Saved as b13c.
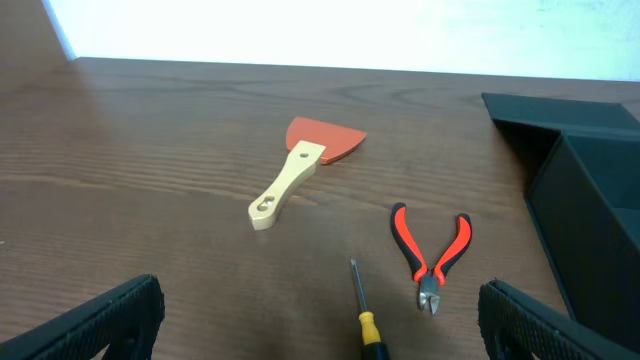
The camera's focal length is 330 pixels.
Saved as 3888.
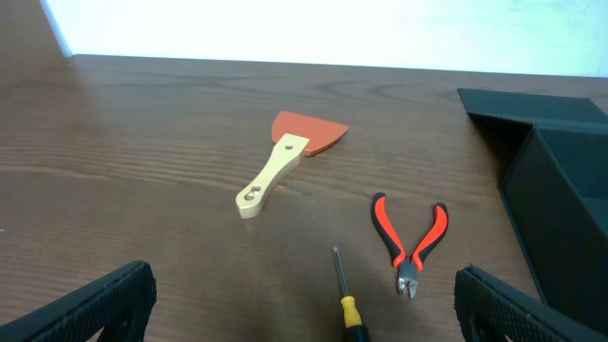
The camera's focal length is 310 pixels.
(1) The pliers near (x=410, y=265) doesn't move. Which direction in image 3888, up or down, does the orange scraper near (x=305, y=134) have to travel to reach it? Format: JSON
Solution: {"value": "down"}
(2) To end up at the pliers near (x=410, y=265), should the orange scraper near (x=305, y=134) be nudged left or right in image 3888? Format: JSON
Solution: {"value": "right"}
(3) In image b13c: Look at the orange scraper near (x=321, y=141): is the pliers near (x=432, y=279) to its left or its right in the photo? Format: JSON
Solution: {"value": "right"}
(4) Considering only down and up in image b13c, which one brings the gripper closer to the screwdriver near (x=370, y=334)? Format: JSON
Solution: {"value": "down"}
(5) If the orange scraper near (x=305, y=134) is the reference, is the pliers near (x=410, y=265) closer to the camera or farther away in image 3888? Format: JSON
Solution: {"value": "closer"}
